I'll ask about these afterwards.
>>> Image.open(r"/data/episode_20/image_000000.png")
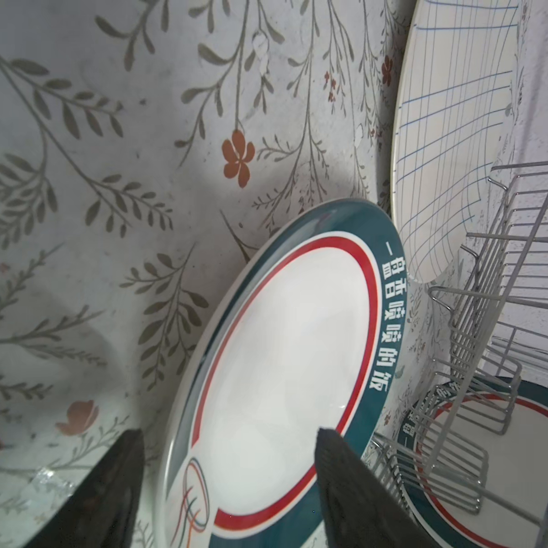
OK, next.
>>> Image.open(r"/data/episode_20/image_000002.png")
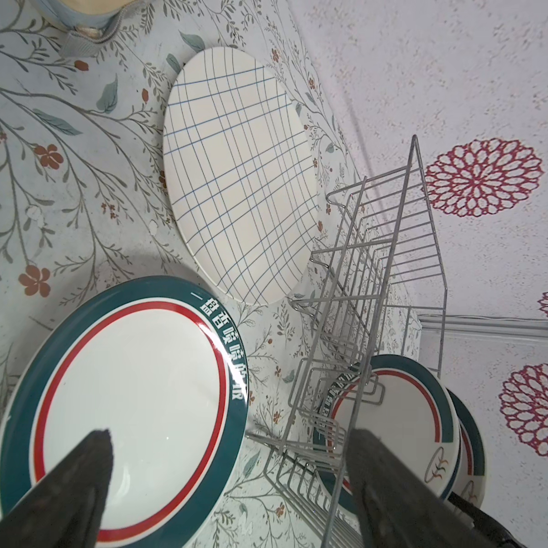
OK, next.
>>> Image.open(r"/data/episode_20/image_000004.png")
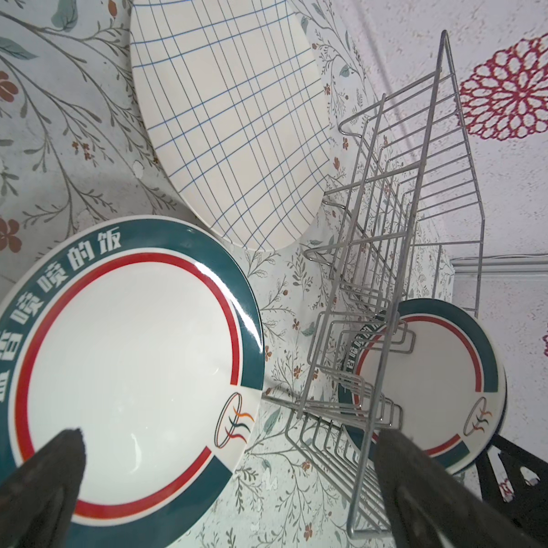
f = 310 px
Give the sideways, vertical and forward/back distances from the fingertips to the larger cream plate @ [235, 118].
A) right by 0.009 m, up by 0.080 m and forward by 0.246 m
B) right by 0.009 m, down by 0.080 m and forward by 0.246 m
A) right by 0.009 m, up by 0.080 m and forward by 0.246 m

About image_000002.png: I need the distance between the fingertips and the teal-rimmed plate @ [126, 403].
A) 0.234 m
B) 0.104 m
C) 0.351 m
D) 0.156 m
D) 0.156 m

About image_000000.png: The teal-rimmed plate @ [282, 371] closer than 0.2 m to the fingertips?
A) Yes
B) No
A) Yes

